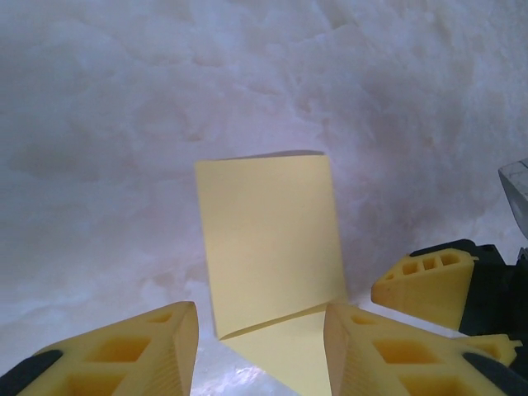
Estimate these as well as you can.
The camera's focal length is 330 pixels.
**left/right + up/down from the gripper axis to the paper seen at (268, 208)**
Right: 0.4 cm, down: 2.0 cm.

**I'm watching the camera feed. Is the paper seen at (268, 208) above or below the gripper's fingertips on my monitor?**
Above.

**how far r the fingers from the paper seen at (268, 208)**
11.1 cm.

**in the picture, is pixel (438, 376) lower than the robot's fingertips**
Yes.

